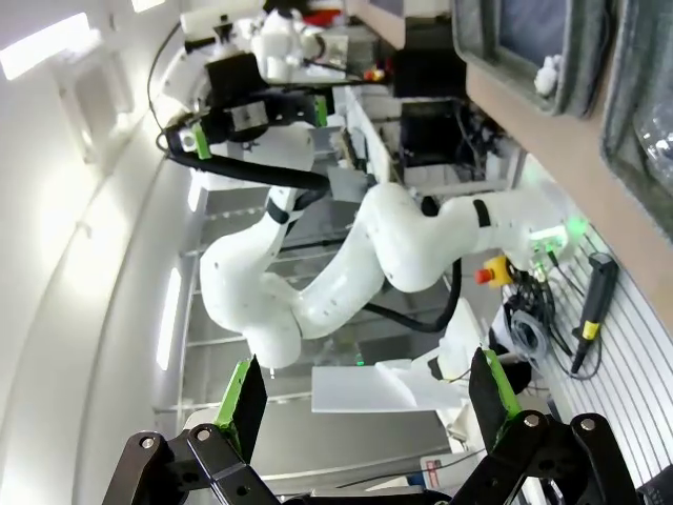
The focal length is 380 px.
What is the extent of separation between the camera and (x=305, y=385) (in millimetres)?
2818

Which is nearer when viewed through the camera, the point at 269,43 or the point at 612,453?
the point at 612,453

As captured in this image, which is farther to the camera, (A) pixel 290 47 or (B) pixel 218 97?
(A) pixel 290 47

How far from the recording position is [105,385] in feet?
6.566

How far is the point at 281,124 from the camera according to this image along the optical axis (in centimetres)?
33.4

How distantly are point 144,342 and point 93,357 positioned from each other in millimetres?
678

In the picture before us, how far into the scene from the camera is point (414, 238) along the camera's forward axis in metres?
0.644

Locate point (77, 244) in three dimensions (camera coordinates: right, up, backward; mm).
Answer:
(-1500, 114, -1911)

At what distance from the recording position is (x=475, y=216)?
66.8cm

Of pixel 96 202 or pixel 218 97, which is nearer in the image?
pixel 218 97

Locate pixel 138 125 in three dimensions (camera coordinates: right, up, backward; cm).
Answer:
(-160.8, 113.7, -275.5)

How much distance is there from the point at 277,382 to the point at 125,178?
193.0 cm

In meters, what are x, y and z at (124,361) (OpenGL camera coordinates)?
(-1.413, -0.655, -2.290)

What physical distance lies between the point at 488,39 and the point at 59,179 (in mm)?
2177

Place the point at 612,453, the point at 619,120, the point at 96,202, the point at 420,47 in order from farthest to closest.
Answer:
the point at 96,202 > the point at 420,47 > the point at 619,120 > the point at 612,453

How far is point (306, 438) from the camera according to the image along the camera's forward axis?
2553mm

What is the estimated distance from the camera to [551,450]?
0.269 ft

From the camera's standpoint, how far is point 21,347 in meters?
1.340

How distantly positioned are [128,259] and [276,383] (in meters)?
1.441

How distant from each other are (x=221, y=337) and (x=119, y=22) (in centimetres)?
279.0

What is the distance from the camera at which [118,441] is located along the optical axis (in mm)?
1992

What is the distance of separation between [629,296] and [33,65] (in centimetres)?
258.8

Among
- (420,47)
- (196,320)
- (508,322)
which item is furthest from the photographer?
(196,320)
